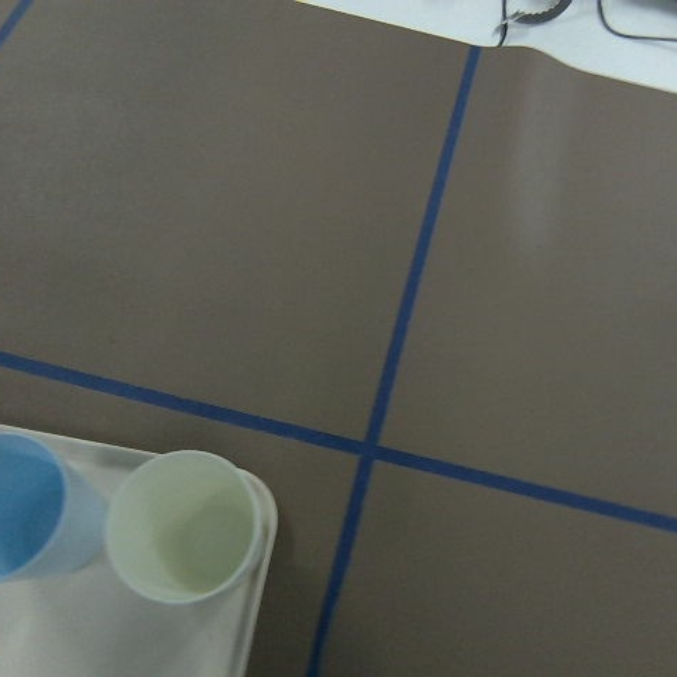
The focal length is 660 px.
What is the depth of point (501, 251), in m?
0.52
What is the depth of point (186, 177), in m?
0.52
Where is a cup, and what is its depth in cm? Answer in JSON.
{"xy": [41, 511], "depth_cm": 40.7}
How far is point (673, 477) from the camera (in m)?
0.45
